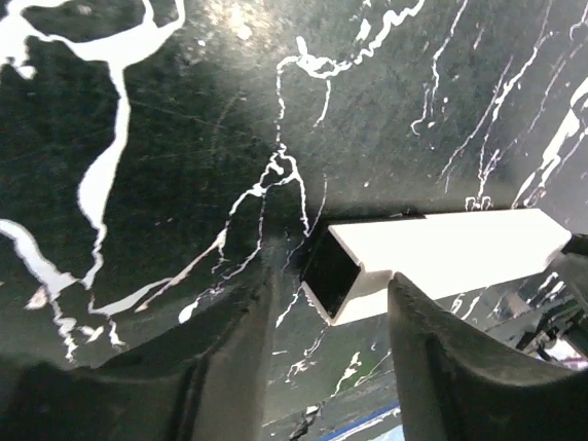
What's the distance to the point at x=514, y=35 from the camera position? [mm] Reply in plain English.
=> I'd say 137 mm.
Is the point at x=272, y=313 nearer the camera than the point at x=419, y=334 is?
=> No.
depth of the point at x=520, y=168
[mm] Reply in plain English.
=> Looks like 197 mm.
Give me the depth of the point at x=23, y=273. [mm] Reply in plain English.
=> 111 mm or so.
From the camera, how far is the point at x=141, y=271? [mm] Reply in plain English.
=> Close to 128 mm.
The point at x=23, y=273 is how far from the point at x=419, y=334? [mm] Reply in plain English.
=> About 93 mm apart.
